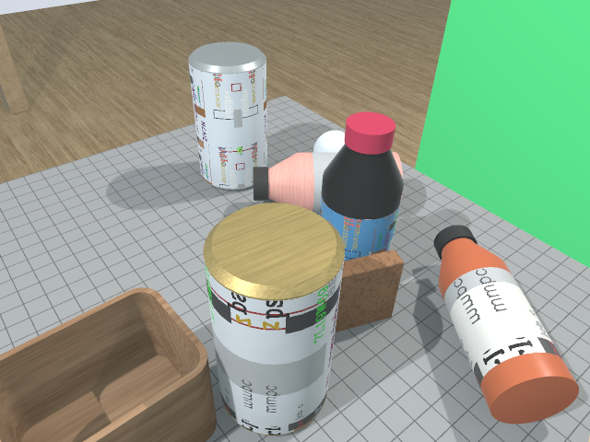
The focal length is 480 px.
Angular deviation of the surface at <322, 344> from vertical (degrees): 0°
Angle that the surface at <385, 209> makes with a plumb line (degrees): 0°
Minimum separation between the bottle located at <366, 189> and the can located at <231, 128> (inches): 4.6 in
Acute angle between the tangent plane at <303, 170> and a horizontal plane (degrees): 32°
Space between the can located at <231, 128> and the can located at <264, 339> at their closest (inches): 7.0 in
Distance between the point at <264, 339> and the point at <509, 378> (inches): 5.6 in
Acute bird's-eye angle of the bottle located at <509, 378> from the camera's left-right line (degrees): 86°
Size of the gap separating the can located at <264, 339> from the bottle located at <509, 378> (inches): 3.4 in
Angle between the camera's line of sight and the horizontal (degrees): 39°
